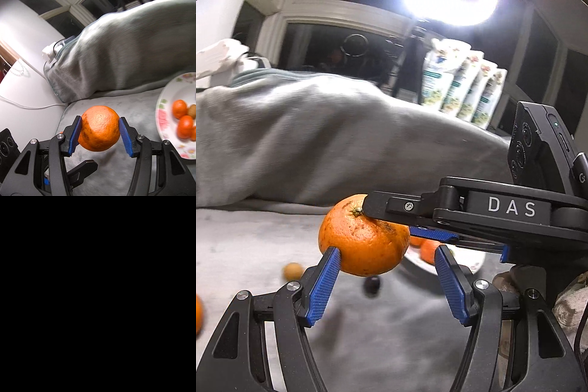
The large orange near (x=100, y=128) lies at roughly 0.106m from the camera.
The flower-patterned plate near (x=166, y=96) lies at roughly 0.159m from the camera.
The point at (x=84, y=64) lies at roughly 0.229m from the camera.
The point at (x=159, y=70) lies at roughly 0.171m from the camera.
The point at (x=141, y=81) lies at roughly 0.226m from the camera.
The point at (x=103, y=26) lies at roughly 0.144m from the camera.
